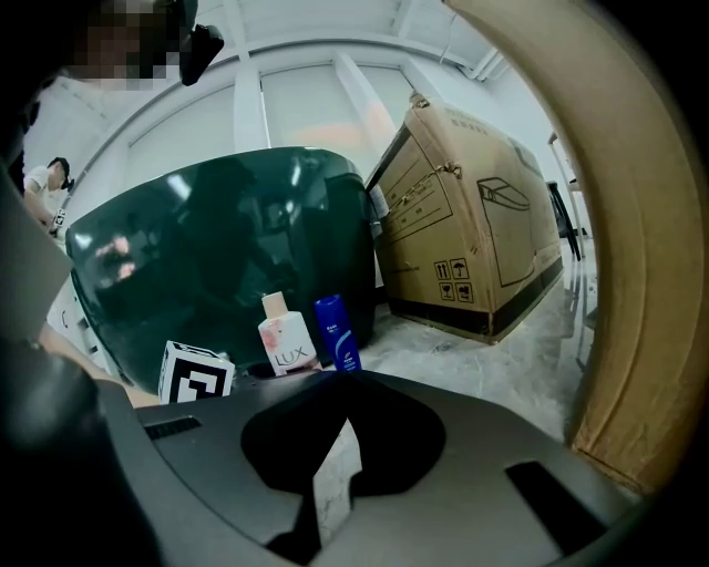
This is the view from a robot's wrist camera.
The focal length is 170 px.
Operator: Work out whether the surface at (427, 271) or the surface at (312, 225) is the more distant one.
Robot: surface at (427, 271)
Operator: Does the surface at (401, 267) fall at a range of less than 30 cm from the camera?
Robot: no
Operator: For this image, determine the depth of the surface at (280, 298). I need it in centimeters. Roughly is fine.
Robot: 22
